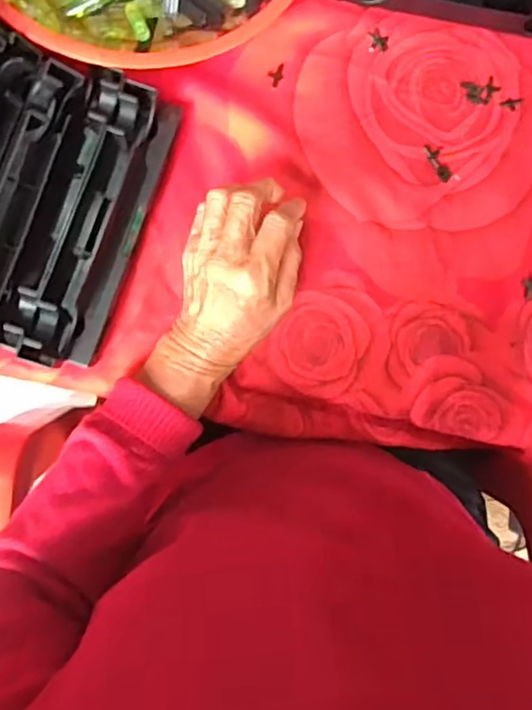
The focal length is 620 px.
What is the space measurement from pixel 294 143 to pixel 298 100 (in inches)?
1.44

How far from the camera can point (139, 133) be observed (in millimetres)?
426

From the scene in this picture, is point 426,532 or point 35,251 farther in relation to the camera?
point 35,251

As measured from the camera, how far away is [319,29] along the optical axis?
0.46 meters

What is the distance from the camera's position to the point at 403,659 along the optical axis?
0.839 feet

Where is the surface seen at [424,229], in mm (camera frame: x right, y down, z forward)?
(123, -101, 479)

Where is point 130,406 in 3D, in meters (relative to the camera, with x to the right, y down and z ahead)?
(-0.088, 0.030, 0.413)

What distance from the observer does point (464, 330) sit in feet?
1.60

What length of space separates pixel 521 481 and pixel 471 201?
237 millimetres

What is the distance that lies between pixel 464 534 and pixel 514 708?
112 mm

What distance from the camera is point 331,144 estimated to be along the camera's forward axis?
1.504 feet

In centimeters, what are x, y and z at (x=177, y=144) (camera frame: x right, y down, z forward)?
(-6.7, -16.1, 45.2)

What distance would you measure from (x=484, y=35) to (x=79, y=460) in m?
0.45

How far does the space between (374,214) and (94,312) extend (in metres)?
0.22

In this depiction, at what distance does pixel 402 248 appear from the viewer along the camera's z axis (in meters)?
0.47

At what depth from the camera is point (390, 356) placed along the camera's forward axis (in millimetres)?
474

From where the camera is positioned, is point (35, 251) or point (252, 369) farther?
point (252, 369)

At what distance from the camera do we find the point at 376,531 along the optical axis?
34.8cm

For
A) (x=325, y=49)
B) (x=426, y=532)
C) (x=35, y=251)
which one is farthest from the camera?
(x=325, y=49)

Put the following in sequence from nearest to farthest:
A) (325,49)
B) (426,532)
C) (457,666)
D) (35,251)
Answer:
(457,666) → (426,532) → (35,251) → (325,49)

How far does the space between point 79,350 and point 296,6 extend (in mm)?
314

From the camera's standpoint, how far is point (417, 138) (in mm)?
475

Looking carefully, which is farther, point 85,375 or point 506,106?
point 506,106
